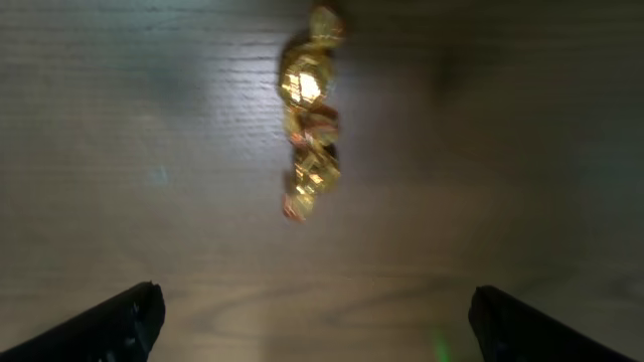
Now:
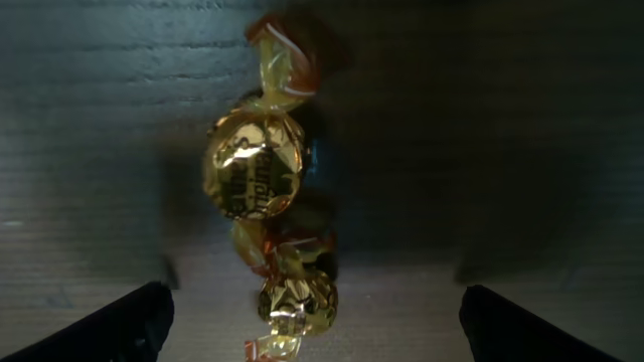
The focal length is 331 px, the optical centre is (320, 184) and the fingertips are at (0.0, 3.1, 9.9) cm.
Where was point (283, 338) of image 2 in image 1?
[307, 196]
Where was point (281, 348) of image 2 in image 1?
[305, 203]
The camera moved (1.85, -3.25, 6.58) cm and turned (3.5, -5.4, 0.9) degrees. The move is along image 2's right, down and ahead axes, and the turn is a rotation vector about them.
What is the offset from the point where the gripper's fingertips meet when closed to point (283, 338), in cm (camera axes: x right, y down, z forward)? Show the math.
Same point in image 1: (307, 196)
Lens distortion: small
With the camera's turn undone = (307, 196) rotated by (-3.5, 5.4, -0.9) degrees = (339, 216)
Parallax in y = 216 - 338 = -122 px
Pixels from centre = 216 - 184 = 32 px
Depth = (focal length * move down - pixels from centre * move ahead) / parallax = (331 * (-3.25) - 32 * 6.58) / (-122) = (-1075.75 - 210.56) / (-122) = -1286.31 / (-122) = 10.5 cm
Right of the camera = (x - centre x) * depth / focal length = (283 - 320) * 10.5 / 331 = -1.2 cm
Down from the camera = (y - centre y) * depth / focal length = (338 - 184) * 10.5 / 331 = 4.9 cm
Offset = (right, down, depth) - fingertips = (-1.2, 4.9, 10.5) - (0.0, 3.1, 9.9) = (-1.2, 1.8, 0.6) cm
Between the fingers? no
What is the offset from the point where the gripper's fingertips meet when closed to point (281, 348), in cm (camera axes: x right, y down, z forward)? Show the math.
Same point in image 1: (305, 203)
Lens distortion: small
With the camera's turn undone = (305, 203) rotated by (-3.5, 5.4, -0.9) degrees = (337, 223)
Parallax in y = 223 - 348 = -125 px
Pixels from centre = 223 - 184 = 39 px
Depth = (focal length * move down - pixels from centre * move ahead) / parallax = (331 * (-3.25) - 39 * 6.58) / (-125) = (-1075.75 - 256.62) / (-125) = -1332.37 / (-125) = 10.7 cm
Right of the camera = (x - centre x) * depth / focal length = (281 - 320) * 10.7 / 331 = -1.3 cm
Down from the camera = (y - centre y) * depth / focal length = (348 - 184) * 10.7 / 331 = 5.3 cm
Offset = (right, down, depth) - fingertips = (-1.3, 5.3, 10.7) - (0.0, 3.1, 9.9) = (-1.3, 2.2, 0.8) cm
Between the fingers? no
